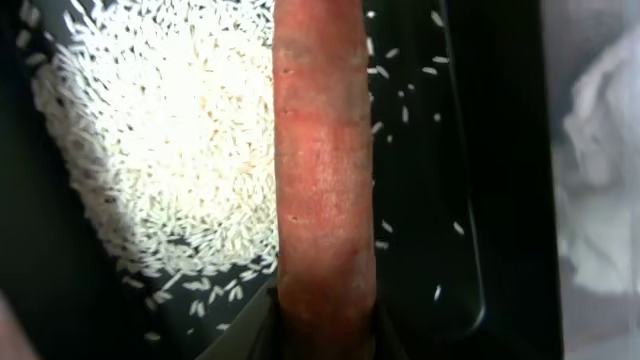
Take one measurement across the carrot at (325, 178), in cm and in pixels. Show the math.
Actual span ~ 2.2 cm
Edges: (276, 180), (371, 178)
Span in the image = sqrt((371 - 276)**2 + (180 - 178)**2) = 95 px
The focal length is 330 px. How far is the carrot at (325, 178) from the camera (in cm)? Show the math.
Depth = focal length * actual span / span in the image = 330 * 2.2 / 95 = 7.6 cm
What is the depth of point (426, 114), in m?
0.149
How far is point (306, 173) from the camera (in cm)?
7.2
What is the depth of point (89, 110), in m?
0.126
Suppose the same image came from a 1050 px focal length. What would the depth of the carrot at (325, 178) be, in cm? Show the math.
Depth = focal length * actual span / span in the image = 1050 * 2.2 / 95 = 24.3 cm
